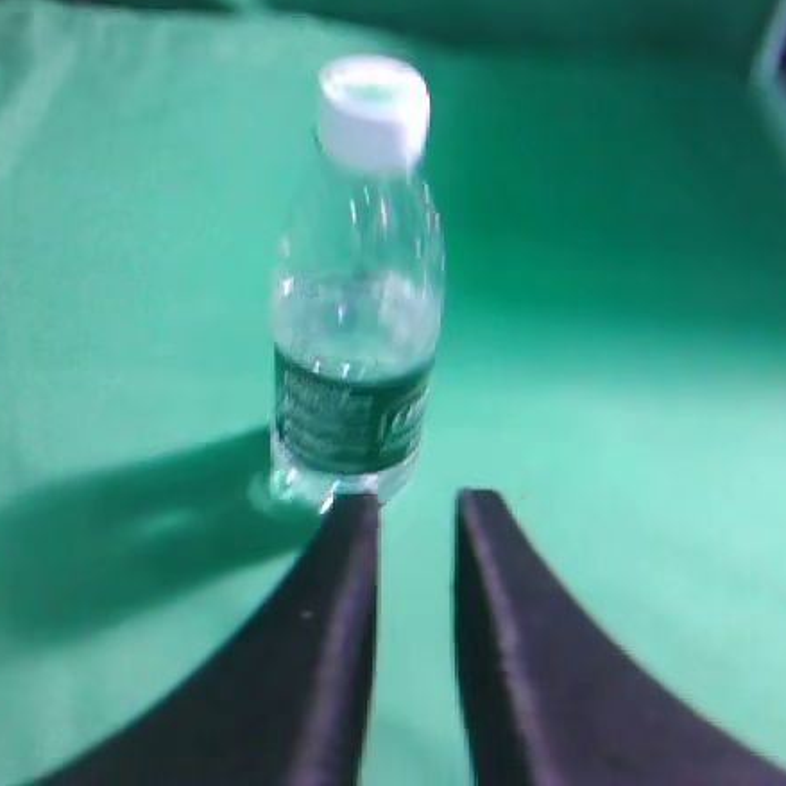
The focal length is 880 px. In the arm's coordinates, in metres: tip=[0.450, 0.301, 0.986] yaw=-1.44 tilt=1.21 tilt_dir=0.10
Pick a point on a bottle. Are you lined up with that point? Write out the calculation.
Bottle: at (357, 303)
Where the gripper would land if lowered straight down: below the picture
Error right in the picture ~ -0.013 m
Error up in the picture ~ 0.145 m
Picture right, in the arm's axes = (cos(yaw), sin(yaw)) = (cos(-1.44), sin(-1.44)) = (0.130, -0.991)
Picture up, in the arm's axes = (-sin(yaw), cos(yaw)) = (0.991, 0.130)
Move = error right * picture right + error up * picture up = -0.013 * (0.130, -0.991) + 0.145 * (0.991, 0.130) = (0.142, 0.032) m
Goal = tip + move = (0.450, 0.301) + (0.142, 0.032) = (0.592, 0.333) m
Distance to move = sqrt(0.142**2 + 0.032**2) = 0.146 m
Lined up (within 0.02 m)? 0.146 >= 0.02, so no
